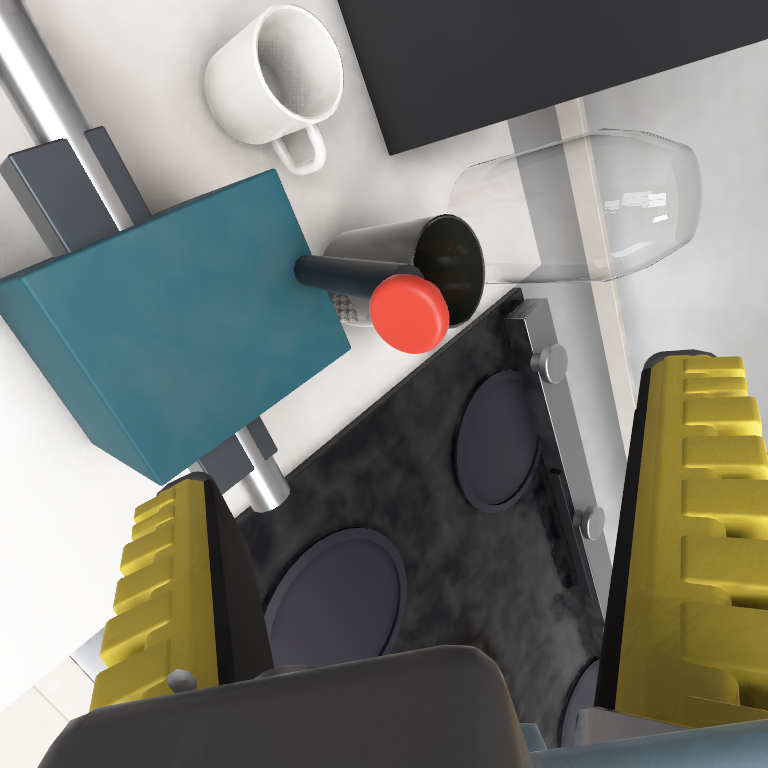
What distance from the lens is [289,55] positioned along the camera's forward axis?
488 mm

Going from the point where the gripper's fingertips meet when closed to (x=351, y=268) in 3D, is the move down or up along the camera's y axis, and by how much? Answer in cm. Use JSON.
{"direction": "up", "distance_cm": 8.5}

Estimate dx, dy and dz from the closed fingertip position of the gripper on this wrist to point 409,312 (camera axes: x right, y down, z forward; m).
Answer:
(0.000, -0.050, 0.088)

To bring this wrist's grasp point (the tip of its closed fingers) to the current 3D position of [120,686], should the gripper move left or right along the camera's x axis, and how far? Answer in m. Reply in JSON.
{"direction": "left", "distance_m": 0.050}

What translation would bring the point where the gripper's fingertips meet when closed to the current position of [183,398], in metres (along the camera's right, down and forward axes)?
(-0.135, -0.011, 0.199)

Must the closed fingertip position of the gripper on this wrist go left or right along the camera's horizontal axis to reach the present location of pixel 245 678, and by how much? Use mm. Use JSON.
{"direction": "left", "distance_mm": 33}

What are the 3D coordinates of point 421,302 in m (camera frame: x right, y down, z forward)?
(0.015, -0.033, 0.223)

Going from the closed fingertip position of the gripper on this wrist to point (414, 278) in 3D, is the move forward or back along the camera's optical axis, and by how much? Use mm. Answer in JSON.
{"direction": "forward", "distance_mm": 84}

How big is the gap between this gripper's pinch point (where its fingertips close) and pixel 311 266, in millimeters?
244

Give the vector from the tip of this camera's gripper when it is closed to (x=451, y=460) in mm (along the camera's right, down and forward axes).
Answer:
(79, 82, 594)

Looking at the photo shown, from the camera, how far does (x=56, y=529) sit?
435mm

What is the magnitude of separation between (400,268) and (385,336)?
0.05 metres

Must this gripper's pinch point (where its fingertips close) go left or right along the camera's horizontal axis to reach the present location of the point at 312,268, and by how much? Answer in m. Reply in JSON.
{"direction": "left", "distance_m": 0.057}

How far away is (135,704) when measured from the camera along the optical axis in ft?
0.12

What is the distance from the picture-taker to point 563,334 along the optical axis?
1.20 meters

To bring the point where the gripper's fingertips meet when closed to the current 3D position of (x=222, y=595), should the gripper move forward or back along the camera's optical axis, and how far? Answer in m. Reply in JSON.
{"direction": "back", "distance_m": 0.042}

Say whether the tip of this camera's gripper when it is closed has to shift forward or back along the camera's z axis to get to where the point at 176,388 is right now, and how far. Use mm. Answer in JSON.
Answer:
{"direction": "forward", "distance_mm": 196}

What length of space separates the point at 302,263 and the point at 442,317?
0.577ft

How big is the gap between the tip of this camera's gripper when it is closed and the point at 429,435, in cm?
56.4
